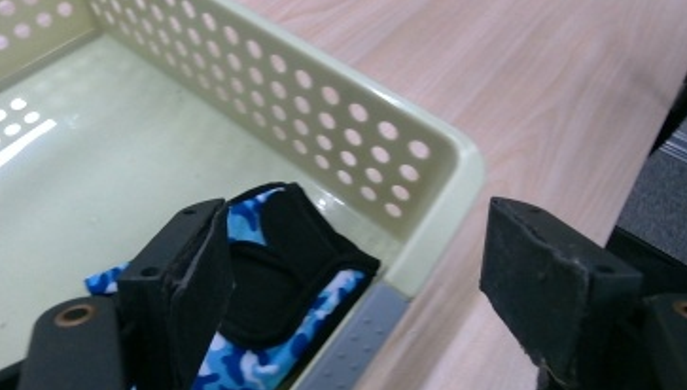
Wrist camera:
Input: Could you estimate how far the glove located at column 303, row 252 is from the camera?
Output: The estimated depth of the glove located at column 303, row 252 from the camera is 181 millimeters.
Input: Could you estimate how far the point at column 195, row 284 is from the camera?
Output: The estimated depth of the point at column 195, row 284 from the camera is 76 millimeters.
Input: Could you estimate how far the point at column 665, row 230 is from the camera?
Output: The estimated depth of the point at column 665, row 230 from the camera is 1068 millimeters.
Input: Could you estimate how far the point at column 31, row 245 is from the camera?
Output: The estimated depth of the point at column 31, row 245 from the camera is 201 millimeters.
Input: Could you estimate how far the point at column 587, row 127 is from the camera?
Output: The estimated depth of the point at column 587, row 127 from the camera is 279 millimeters.
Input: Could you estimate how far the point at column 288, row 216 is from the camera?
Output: The estimated depth of the point at column 288, row 216 from the camera is 188 millimeters.
